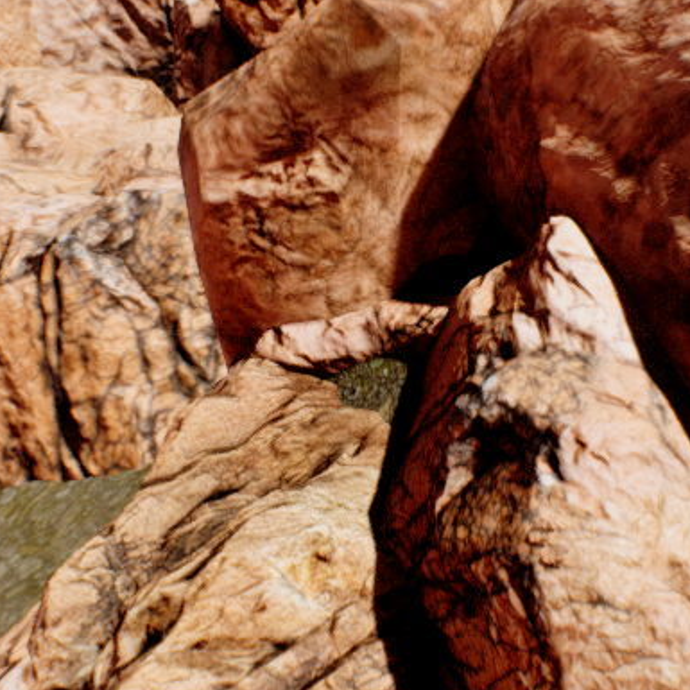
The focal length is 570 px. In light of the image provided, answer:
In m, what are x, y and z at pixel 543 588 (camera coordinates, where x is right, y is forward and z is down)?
(0.86, 2.49, 1.02)

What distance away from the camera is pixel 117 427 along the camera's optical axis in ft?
64.4

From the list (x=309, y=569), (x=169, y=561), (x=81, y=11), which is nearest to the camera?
(x=309, y=569)

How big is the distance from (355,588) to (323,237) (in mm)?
2657

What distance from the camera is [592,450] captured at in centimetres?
258

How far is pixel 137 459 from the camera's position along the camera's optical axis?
63.2 ft

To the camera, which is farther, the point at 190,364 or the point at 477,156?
the point at 190,364

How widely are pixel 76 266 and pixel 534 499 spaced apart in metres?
20.2

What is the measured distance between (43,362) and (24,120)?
38.6m

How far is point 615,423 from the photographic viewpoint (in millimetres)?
2580

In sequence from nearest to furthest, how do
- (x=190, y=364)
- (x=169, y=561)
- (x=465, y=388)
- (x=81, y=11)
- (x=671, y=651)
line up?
(x=671, y=651), (x=465, y=388), (x=169, y=561), (x=190, y=364), (x=81, y=11)

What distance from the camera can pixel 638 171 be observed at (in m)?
2.94

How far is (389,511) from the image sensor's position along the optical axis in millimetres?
3798

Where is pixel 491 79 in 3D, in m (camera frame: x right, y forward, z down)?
(1.00, 3.64, -1.81)

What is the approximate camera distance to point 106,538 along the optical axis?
4443 mm

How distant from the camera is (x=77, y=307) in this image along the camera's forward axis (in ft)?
65.4

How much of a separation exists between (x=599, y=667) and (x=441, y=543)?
0.89m

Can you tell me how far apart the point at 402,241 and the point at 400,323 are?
0.73 m

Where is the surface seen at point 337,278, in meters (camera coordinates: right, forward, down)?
(-0.04, 4.88, -0.58)

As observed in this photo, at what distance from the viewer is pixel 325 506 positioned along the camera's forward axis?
3.88 meters

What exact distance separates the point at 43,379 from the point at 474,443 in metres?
20.5

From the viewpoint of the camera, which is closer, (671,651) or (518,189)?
(671,651)

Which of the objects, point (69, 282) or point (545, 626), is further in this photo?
point (69, 282)
